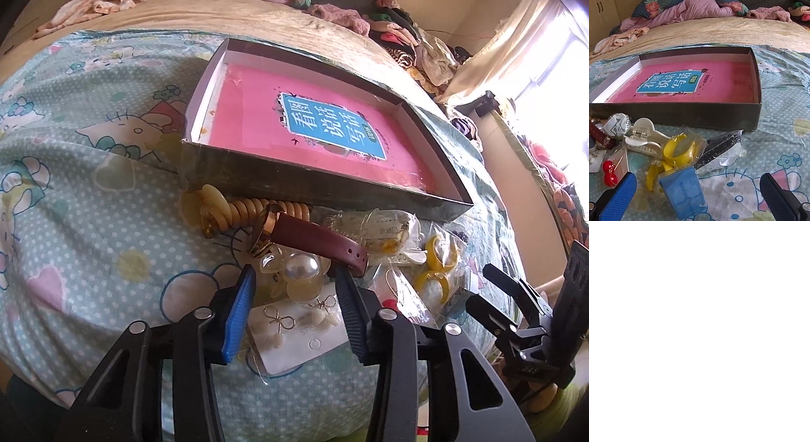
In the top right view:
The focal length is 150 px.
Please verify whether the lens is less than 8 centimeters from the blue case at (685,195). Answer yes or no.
no
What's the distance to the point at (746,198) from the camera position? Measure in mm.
119 millimeters
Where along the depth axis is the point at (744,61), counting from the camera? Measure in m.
0.33 meters
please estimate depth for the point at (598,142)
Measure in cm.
19 centimeters
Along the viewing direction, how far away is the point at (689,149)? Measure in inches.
6 inches
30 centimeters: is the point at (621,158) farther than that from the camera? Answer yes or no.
no
